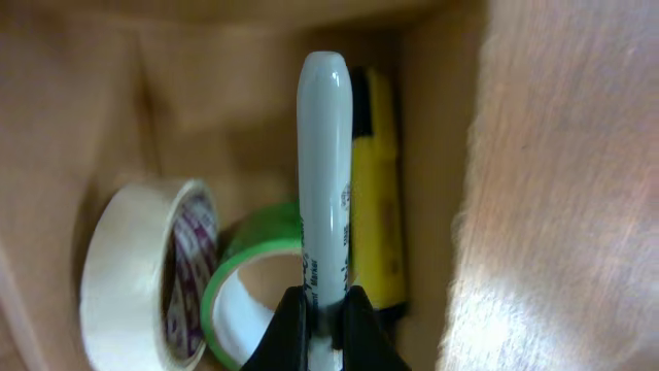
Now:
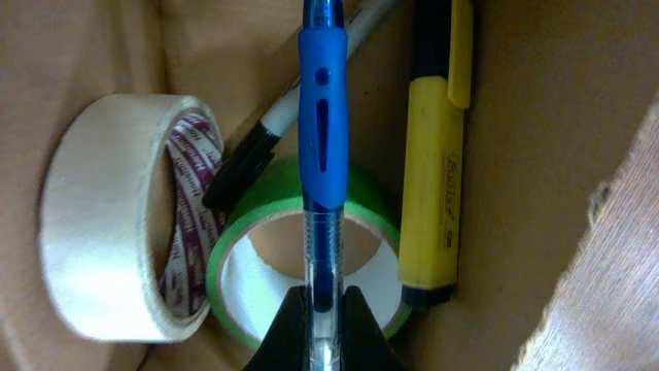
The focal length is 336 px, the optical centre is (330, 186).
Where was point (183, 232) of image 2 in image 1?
[181, 279]
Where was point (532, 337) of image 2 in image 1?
[441, 336]
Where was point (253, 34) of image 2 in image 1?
[227, 116]
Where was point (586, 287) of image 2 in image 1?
[546, 295]
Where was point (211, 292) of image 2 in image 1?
[206, 329]
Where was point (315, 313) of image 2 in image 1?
moved
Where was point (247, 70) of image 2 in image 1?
[225, 144]
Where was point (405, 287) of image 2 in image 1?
hidden
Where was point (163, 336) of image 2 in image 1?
[167, 370]
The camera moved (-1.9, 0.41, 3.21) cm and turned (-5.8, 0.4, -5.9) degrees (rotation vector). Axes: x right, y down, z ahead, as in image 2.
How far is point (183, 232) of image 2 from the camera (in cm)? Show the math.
Same point in image 1: (181, 279)
Lens distortion: small
With the camera's turn undone = (181, 279) rotated by (5.8, -0.4, 5.9) degrees = (174, 228)
Shift in x = 174 - 183 = -9 px, too small to triangulate
Estimated depth ~ 16.7 cm
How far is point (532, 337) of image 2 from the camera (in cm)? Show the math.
Same point in image 1: (441, 336)
Lens distortion: small
With the camera's turn undone = (441, 336) rotated by (5.8, -0.4, 5.9) degrees = (420, 307)
Shift in x = 420 - 532 = -112 px
Pixels from centre = 420 - 330 = 90 px
Depth = (focal length * move right - pixels from centre * move ahead) / shift = (336 * (-1.9) - 90 * 3.21) / (-112) = (-638.4 - 288.9) / (-112) = -927.3 / (-112) = 8.3 cm
